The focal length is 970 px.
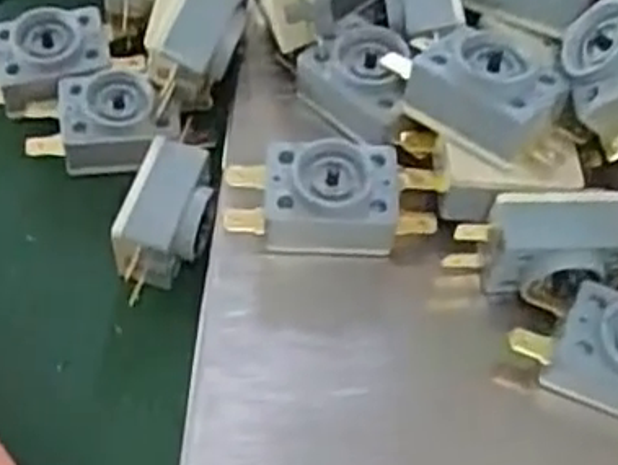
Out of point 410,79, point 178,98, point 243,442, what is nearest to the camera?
point 243,442

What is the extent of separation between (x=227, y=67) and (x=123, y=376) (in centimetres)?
10.0

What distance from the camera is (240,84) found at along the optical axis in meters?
0.312

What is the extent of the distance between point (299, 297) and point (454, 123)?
0.064 metres

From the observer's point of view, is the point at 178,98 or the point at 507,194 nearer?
the point at 507,194

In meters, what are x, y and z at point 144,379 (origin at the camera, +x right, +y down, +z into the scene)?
(-0.049, 0.044, 0.284)

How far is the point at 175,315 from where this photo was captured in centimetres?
29.6

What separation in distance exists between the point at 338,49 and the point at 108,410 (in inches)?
4.97

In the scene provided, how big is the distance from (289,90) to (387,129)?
0.040 m

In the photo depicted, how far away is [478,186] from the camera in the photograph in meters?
0.266

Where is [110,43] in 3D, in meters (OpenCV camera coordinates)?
(-0.067, -0.063, 0.330)

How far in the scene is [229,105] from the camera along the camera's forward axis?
31.2 cm

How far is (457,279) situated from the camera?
28.4cm

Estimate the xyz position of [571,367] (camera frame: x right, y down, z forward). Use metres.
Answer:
(0.069, 0.035, 0.251)

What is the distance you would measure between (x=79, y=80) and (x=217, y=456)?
0.135m

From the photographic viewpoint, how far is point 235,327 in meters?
0.264

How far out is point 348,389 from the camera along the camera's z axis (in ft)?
0.848

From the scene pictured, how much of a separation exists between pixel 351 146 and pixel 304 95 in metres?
0.034

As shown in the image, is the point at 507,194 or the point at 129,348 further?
the point at 129,348

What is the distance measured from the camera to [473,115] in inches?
10.30

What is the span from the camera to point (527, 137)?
0.259m

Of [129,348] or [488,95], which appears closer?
[488,95]

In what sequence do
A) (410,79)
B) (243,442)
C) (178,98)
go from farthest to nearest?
1. (178,98)
2. (410,79)
3. (243,442)
